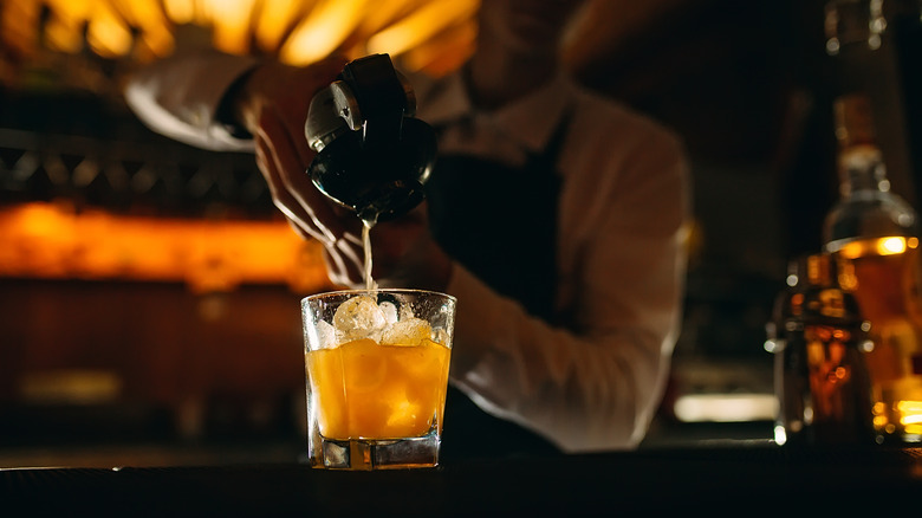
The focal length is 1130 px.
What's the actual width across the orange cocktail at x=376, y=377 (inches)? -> 3.1
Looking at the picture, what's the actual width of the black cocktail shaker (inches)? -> 3.5
